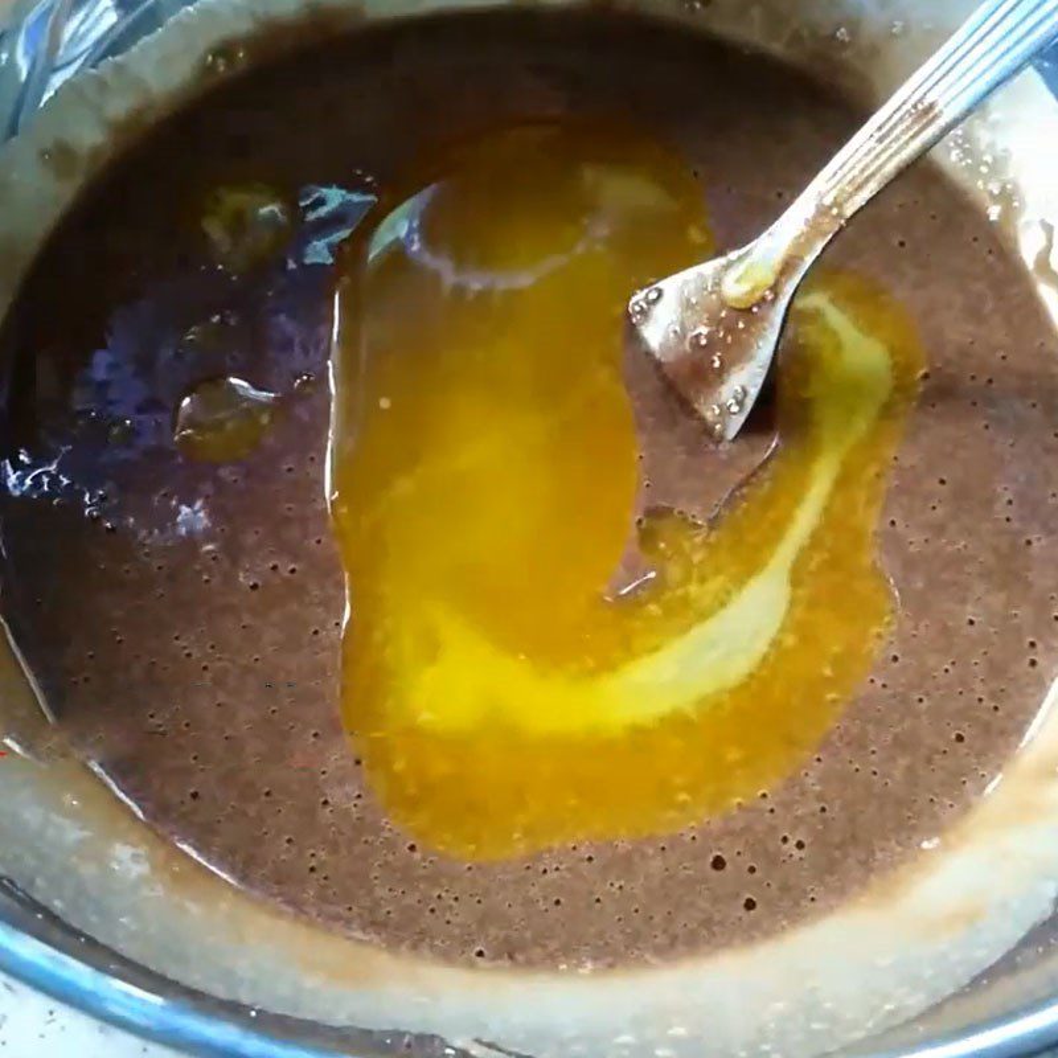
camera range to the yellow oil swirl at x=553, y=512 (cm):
34.7
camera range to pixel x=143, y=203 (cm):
36.0
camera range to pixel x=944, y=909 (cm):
33.3
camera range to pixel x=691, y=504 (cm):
34.8
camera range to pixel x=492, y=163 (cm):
36.6
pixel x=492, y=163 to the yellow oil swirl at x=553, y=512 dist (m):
0.064
